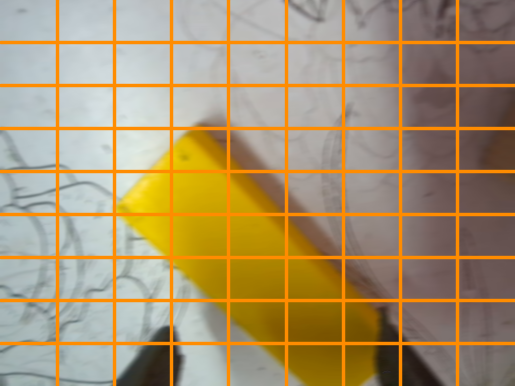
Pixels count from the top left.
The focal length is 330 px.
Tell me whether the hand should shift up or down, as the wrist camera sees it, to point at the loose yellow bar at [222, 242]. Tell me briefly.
Up in the wrist-cam view.

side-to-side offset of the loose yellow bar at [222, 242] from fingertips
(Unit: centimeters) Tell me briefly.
Around 1.6 cm left.

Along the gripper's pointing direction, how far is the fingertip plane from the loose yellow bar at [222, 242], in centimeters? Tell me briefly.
Roughly 0.9 cm.

